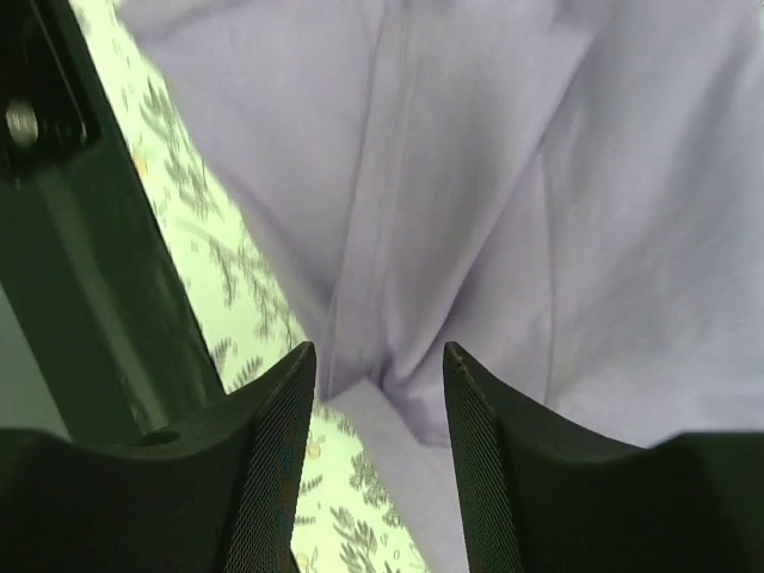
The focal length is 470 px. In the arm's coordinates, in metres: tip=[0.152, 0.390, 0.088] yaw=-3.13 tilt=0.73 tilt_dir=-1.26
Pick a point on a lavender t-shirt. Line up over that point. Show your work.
Lavender t-shirt: pixel (518, 179)
Spot straight below the gripper: (419, 305)
Offset right in the picture ~ 0.042 m
Offset up in the picture ~ 0.057 m
Picture right, in the arm's axes = (cos(yaw), sin(yaw)) = (cos(-3.13), sin(-3.13)) = (-1.000, -0.012)
Picture up, in the arm's axes = (-sin(yaw), cos(yaw)) = (0.012, -1.000)
Move = offset right * picture right + offset up * picture up = 0.042 * (-1.000, -0.012) + 0.057 * (0.012, -1.000) = (-0.041, -0.058) m
Goal = tip + move = (0.152, 0.390) + (-0.041, -0.058) = (0.111, 0.332) m
Length of the move = sqrt((-0.041)**2 + (-0.058)**2) = 0.071 m
Lined up already (within 0.02 m)? 0.071 >= 0.02, so no
